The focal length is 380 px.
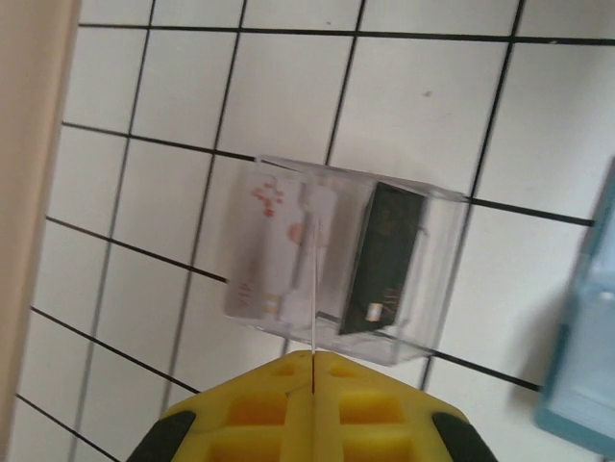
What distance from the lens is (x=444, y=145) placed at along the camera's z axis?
9.56 inches

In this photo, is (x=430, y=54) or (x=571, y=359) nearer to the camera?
(x=571, y=359)

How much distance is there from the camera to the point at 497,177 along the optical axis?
0.756 feet

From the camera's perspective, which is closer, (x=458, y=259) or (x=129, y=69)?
(x=458, y=259)

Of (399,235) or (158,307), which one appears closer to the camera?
(399,235)

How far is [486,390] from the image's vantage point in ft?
0.760

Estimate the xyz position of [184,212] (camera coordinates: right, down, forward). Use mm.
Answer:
(-103, -18, 326)

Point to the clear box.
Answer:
[437,279]

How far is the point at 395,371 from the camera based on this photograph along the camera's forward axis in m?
0.254

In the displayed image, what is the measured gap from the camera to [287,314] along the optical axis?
23.7 cm

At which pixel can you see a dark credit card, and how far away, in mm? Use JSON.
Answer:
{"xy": [384, 260], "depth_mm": 223}

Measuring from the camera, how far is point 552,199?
8.62 inches

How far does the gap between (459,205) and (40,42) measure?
0.428m

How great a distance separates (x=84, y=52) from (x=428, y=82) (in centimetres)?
34.0

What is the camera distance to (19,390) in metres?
0.414

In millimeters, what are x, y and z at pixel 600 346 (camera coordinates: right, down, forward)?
(163, 63, 209)

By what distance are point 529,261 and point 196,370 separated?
0.864 feet

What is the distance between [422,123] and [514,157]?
60 mm

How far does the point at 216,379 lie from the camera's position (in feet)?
1.019
